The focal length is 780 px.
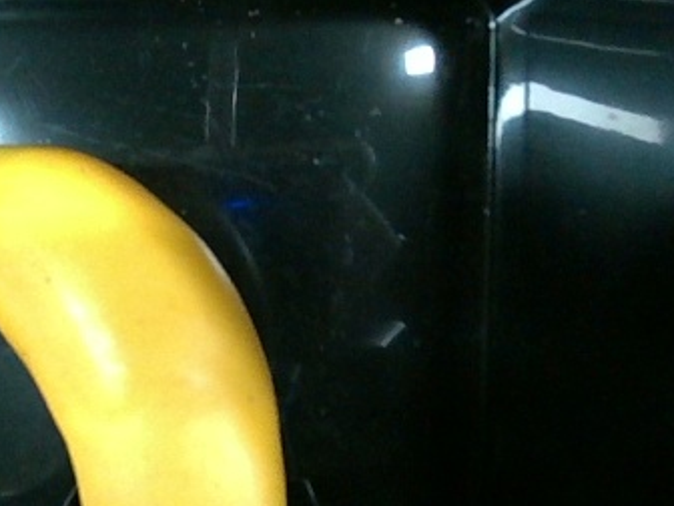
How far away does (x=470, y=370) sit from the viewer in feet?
0.619

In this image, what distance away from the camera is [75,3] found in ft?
0.569

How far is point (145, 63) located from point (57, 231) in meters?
0.069

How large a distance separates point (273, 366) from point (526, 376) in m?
0.057

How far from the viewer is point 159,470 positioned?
11.9 centimetres

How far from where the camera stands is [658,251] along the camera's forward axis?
0.121 m

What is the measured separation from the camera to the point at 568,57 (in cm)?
14.9

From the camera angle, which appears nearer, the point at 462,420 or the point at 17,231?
the point at 17,231

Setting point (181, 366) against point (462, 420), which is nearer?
point (181, 366)

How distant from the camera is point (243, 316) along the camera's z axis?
0.430ft

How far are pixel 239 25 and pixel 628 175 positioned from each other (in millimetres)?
92

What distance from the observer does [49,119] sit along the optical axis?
17.5cm

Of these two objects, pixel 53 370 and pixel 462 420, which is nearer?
pixel 53 370

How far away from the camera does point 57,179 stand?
124 mm

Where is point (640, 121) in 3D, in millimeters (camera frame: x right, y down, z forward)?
(46, -20, 125)

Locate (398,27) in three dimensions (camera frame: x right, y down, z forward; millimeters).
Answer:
(14, -51, 180)

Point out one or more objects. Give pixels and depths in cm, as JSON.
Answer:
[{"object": "glossy box wall", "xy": [640, 272], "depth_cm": 12.7}, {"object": "banana", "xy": [141, 350], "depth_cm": 11.8}]

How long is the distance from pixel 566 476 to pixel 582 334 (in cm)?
3.0
